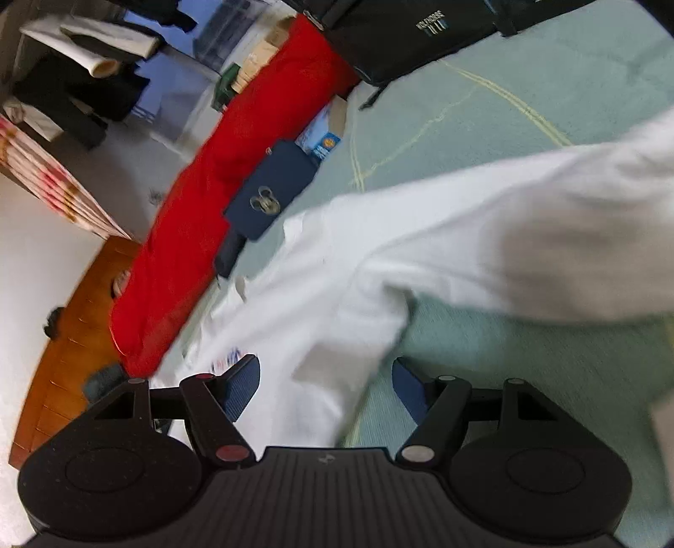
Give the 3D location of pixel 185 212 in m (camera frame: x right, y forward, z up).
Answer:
(-0.378, 0.768, 0.209)

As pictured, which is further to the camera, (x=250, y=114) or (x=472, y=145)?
(x=250, y=114)

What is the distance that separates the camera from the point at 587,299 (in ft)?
0.236

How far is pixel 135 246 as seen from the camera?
1.639 m

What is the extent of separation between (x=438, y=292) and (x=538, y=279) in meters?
0.046

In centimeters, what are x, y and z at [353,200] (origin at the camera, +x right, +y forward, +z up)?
(1.8, 20.1, 5.9)

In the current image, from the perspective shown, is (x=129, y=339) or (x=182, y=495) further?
(x=129, y=339)

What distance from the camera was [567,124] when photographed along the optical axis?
0.377 feet

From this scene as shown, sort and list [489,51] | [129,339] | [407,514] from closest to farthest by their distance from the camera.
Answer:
[407,514] → [489,51] → [129,339]

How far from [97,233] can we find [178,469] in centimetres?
208.2

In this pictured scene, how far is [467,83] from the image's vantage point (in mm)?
212

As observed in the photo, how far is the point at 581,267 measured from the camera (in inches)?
2.82

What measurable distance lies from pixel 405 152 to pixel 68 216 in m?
2.050

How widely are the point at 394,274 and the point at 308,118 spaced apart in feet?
1.667

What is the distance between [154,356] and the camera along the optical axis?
0.869 metres

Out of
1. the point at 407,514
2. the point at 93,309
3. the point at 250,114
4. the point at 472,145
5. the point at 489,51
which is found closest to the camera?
the point at 407,514

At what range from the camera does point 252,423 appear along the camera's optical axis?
0.216m

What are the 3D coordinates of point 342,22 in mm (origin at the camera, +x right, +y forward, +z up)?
(23, 321, 376)

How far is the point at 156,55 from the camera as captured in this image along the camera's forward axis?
1676 mm

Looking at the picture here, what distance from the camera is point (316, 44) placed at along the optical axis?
1.452 ft

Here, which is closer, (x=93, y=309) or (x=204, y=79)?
(x=93, y=309)

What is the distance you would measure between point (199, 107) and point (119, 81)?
0.844 m

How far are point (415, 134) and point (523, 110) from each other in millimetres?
113
